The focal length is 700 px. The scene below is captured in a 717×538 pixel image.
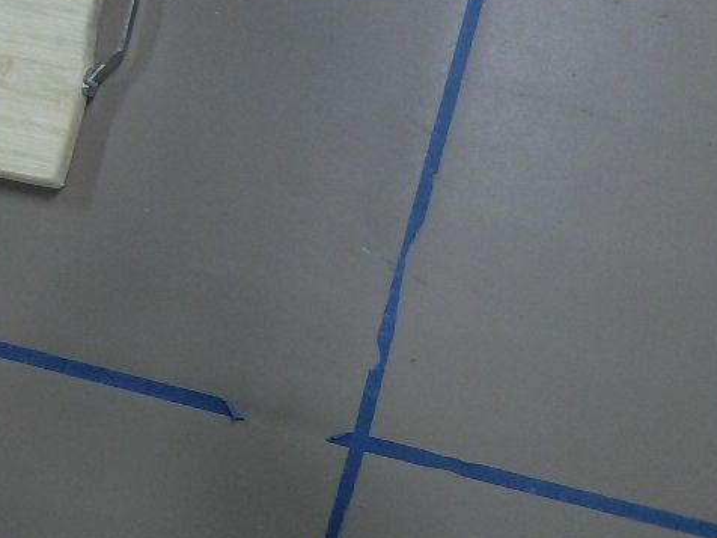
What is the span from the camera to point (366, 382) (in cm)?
43.4

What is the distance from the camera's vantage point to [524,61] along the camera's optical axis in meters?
0.467

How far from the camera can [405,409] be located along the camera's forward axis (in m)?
0.433

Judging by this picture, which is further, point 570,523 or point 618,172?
point 618,172

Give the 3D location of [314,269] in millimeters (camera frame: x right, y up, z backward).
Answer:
(-28, 0, -442)

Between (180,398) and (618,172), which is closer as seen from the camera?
(180,398)

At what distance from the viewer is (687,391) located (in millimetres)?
441

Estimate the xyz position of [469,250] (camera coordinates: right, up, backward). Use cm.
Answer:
(7.1, 1.2, -44.8)

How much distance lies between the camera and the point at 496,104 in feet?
1.516

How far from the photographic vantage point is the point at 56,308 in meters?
0.433

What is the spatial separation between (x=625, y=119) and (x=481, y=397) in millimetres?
206

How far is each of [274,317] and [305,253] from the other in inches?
1.75

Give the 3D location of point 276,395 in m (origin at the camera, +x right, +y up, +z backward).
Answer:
(-0.051, -0.079, -0.431)

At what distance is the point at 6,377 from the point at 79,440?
0.060 meters

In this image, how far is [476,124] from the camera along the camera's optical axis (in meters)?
0.460

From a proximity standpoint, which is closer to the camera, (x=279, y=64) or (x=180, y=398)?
(x=180, y=398)

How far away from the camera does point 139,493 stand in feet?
1.376

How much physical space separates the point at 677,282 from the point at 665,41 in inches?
6.40

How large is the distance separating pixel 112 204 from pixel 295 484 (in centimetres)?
21.1

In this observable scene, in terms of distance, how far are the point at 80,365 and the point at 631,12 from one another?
0.427 metres

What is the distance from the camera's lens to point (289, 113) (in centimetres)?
45.6
